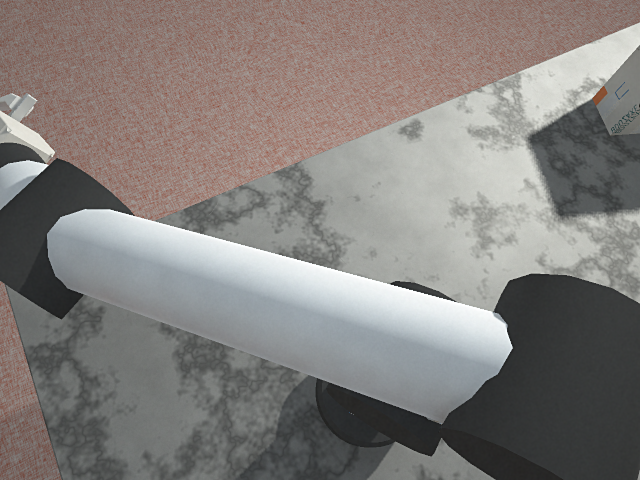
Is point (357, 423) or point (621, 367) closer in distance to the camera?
point (621, 367)

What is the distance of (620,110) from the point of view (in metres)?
0.604

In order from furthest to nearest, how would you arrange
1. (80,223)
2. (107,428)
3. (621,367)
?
(107,428)
(80,223)
(621,367)

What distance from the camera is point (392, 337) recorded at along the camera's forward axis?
213 mm

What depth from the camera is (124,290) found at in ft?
0.879

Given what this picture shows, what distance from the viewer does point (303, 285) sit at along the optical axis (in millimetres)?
235

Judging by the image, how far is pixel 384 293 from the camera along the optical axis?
22.9 centimetres

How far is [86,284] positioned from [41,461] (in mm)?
1233

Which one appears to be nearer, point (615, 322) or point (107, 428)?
point (615, 322)

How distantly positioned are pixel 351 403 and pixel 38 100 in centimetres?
186.1

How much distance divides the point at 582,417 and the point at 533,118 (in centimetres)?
54.9

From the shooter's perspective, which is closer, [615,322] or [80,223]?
[615,322]

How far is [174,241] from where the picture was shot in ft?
0.881

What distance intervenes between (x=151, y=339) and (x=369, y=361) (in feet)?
1.056

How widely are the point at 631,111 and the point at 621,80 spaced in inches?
1.80

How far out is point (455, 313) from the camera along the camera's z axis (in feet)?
0.713

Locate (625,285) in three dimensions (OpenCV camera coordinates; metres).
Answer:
(0.359, 0.053, 0.533)

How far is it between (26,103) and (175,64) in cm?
153.4

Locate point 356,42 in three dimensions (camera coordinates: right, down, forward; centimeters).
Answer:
(15.5, -84.1, 193.3)

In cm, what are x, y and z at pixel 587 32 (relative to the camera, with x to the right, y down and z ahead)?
(122.1, -94.7, 207.1)

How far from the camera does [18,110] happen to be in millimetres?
414

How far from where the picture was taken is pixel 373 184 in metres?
0.564

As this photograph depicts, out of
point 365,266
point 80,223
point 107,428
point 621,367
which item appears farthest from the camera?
point 365,266
